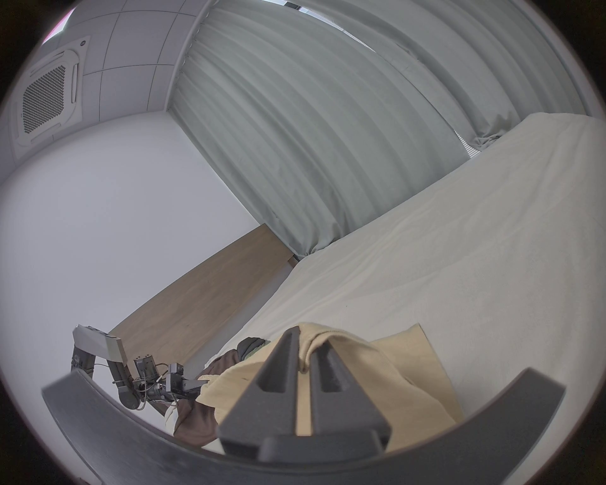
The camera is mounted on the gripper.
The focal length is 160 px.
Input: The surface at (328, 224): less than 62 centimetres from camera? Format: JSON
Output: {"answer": false}
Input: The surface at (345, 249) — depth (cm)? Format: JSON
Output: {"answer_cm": 86.9}
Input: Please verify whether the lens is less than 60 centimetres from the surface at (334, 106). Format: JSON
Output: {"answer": false}
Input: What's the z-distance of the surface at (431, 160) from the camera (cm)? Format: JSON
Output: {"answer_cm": 68.3}
